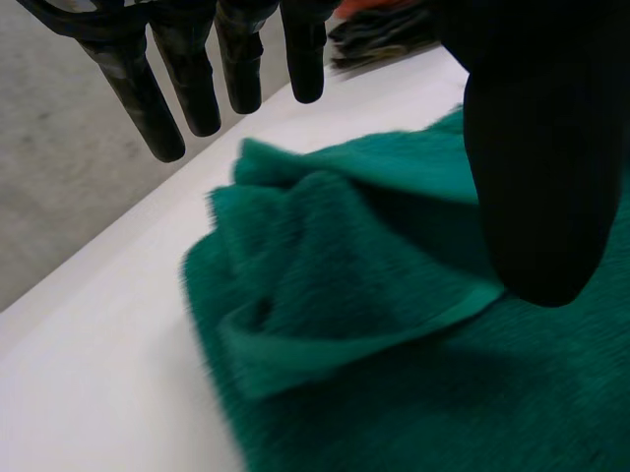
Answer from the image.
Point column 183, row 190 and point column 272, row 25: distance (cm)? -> 54.3
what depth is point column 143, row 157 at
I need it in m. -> 0.631
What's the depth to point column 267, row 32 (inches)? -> 33.7
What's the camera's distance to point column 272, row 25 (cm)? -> 87.0
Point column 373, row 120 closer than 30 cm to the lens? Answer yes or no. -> No.
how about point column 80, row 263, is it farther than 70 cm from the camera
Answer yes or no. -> No.
